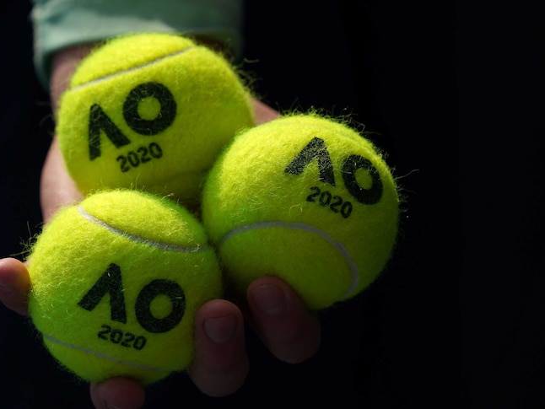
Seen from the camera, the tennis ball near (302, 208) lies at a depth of 30.4 centimetres.
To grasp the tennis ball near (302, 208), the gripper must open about 6.6 centimetres.
